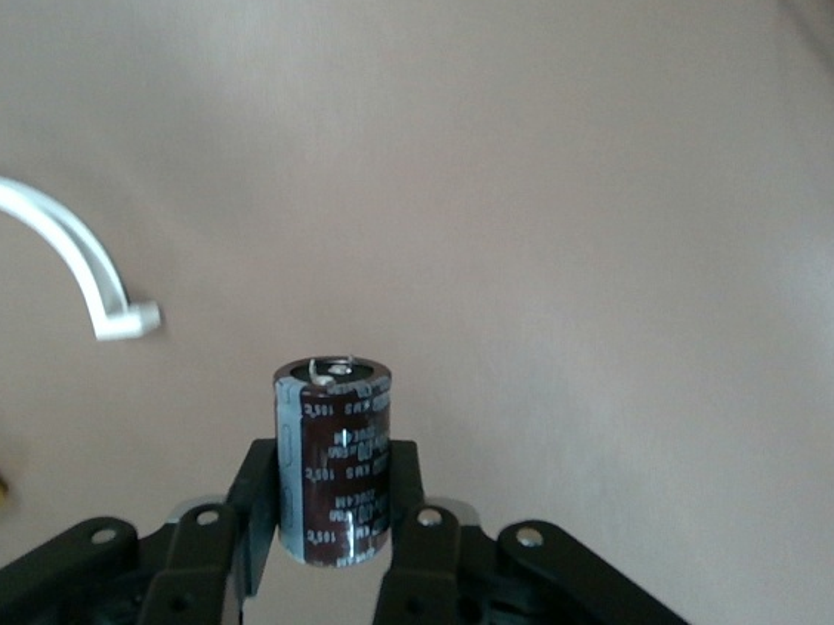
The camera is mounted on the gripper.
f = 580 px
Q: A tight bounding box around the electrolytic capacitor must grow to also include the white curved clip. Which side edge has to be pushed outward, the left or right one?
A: Left
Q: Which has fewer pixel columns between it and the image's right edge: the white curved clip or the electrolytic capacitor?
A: The electrolytic capacitor
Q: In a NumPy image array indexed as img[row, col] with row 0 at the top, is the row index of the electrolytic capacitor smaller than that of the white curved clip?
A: No
